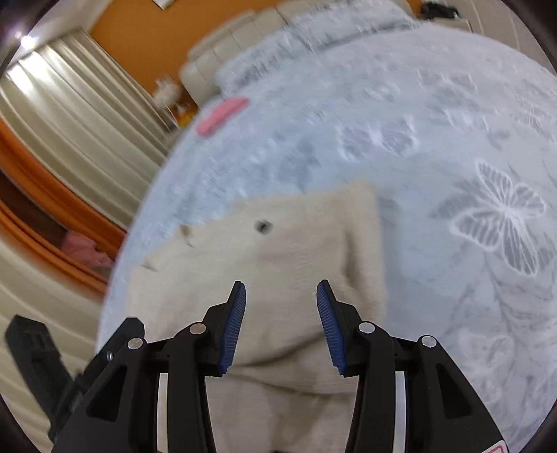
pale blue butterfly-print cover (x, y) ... (x=452, y=146)
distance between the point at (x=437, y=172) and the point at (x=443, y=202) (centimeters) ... 4
